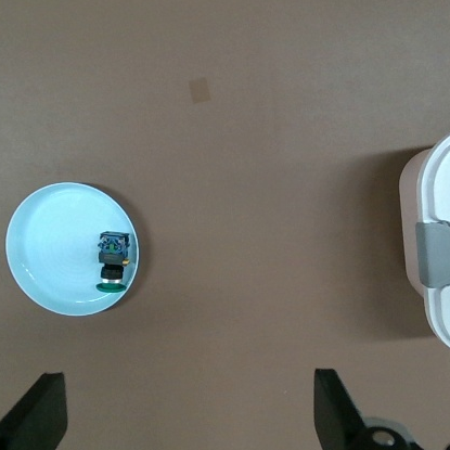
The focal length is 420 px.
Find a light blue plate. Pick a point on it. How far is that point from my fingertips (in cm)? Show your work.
Where the fingertips would meet: pixel (192, 378), depth ≈ 16.4 cm
Light blue plate: pixel (58, 225), depth ≈ 58.0 cm
Forward = object depth − fingertip depth = 58.0 − 16.4 = 41.6 cm
Right of the fingertips ≈ -21.3 cm
Down from the fingertips ≈ -5.5 cm
Distance = √(forward² + right² + down²) = √(41.6² + (-21.3)² + (-5.5)²) = 47.1 cm
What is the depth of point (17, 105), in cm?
56.5
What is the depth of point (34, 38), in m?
0.551
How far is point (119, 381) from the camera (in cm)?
61.0
